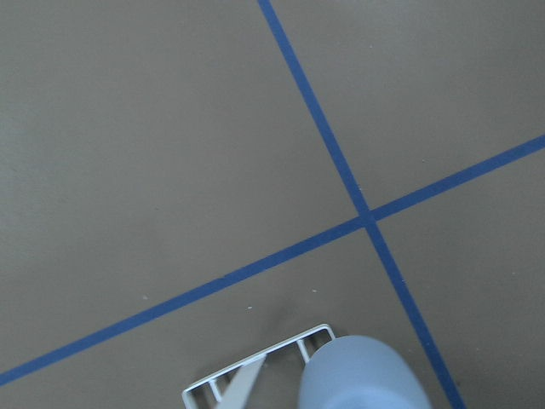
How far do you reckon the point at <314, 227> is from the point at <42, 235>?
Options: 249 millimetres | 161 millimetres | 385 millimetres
249 millimetres
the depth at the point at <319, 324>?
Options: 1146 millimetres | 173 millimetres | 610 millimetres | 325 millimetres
325 millimetres
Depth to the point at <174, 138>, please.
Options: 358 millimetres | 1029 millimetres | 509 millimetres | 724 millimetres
358 millimetres
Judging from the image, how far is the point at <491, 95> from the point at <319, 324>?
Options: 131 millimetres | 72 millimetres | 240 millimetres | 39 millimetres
240 millimetres
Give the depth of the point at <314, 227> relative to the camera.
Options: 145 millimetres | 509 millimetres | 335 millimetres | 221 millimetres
335 millimetres
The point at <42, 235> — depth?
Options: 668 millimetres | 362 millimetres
362 millimetres
